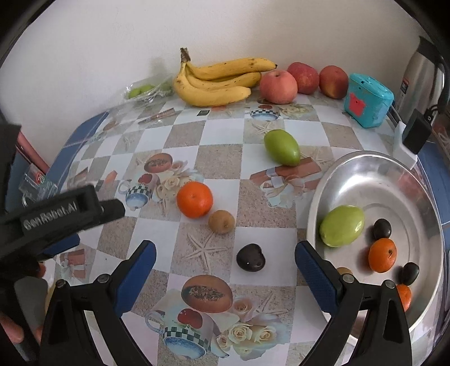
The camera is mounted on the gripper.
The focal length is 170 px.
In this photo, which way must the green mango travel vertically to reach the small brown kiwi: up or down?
down
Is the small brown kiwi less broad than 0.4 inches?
no
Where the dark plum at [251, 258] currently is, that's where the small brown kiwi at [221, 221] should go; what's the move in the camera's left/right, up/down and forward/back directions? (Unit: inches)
right: 1.1, down: 1.2, back: 0.9
